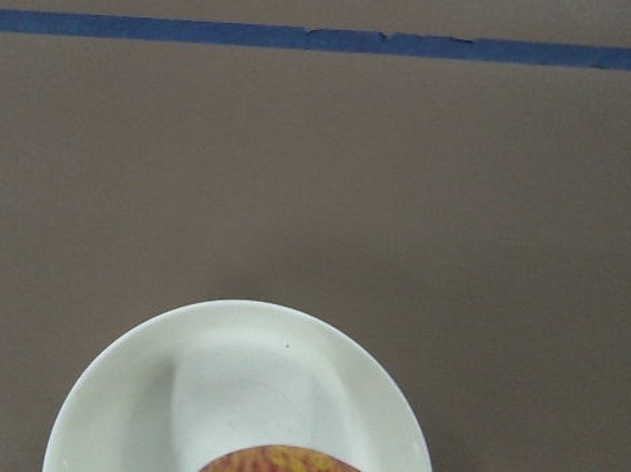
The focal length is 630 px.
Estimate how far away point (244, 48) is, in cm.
25.9
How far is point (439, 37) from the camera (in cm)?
26.0
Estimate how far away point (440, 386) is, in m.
0.243
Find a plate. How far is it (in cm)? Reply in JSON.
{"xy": [211, 379], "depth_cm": 23.1}
